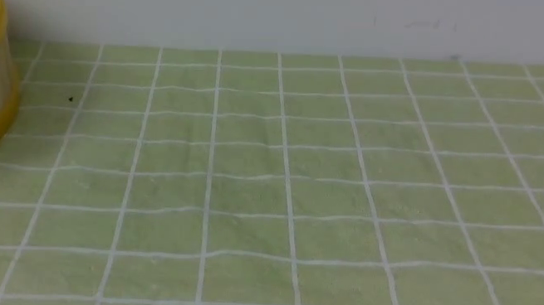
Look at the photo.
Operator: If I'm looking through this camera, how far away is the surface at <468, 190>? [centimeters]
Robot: 46.1 centimeters
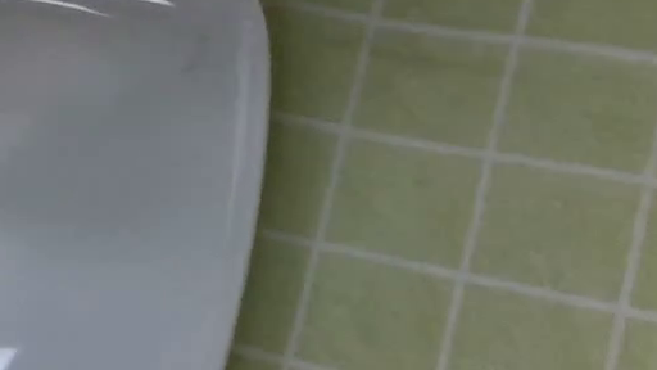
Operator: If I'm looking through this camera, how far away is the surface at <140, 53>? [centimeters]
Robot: 40.8 centimeters
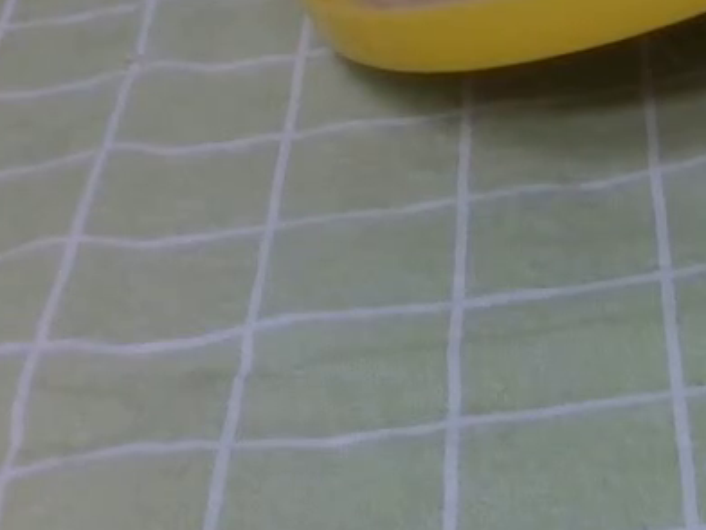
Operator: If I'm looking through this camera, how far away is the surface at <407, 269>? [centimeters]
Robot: 38.8 centimeters
